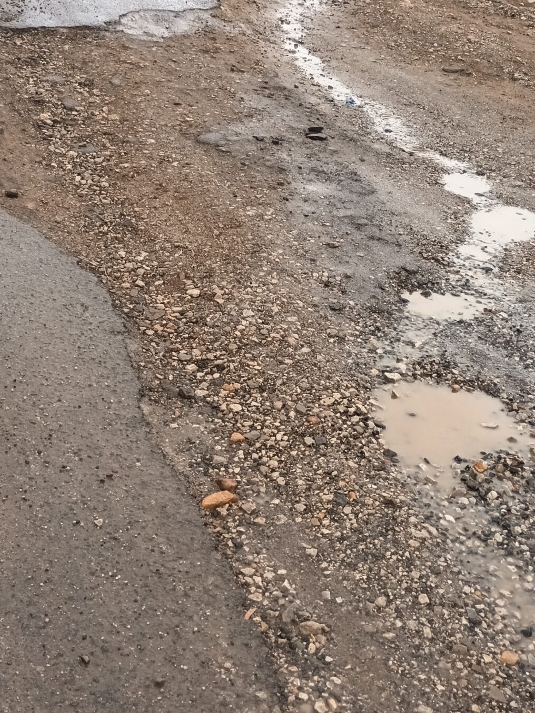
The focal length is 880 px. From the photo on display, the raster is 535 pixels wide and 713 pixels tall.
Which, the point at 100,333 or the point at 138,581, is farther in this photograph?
the point at 100,333

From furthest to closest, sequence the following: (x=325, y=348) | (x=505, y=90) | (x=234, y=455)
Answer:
(x=505, y=90)
(x=325, y=348)
(x=234, y=455)

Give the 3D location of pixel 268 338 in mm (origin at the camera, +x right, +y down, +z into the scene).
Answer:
(4, -81, 4118)

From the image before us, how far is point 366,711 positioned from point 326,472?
3.40ft

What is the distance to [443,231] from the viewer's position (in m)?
5.30

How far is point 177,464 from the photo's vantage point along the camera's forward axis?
132 inches

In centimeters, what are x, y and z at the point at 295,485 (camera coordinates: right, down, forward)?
(11, 49, 332)

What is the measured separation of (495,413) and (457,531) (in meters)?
0.81

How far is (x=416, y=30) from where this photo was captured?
916cm

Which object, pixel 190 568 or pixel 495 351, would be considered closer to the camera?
pixel 190 568

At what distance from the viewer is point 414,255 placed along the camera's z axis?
4.98 metres

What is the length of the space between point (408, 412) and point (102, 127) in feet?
10.9

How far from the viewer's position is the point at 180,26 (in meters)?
8.06

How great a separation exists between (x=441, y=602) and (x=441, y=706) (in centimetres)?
41

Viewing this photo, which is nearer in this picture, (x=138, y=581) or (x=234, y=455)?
(x=138, y=581)

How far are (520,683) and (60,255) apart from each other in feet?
10.00

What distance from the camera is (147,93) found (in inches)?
258

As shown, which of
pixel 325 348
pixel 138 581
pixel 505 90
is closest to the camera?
pixel 138 581

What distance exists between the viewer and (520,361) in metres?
4.22

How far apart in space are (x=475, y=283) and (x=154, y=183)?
200 cm

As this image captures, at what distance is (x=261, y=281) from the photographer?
14.9ft

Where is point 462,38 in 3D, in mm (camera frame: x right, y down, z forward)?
(1980, -3222, 9091)

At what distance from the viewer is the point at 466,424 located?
3779mm
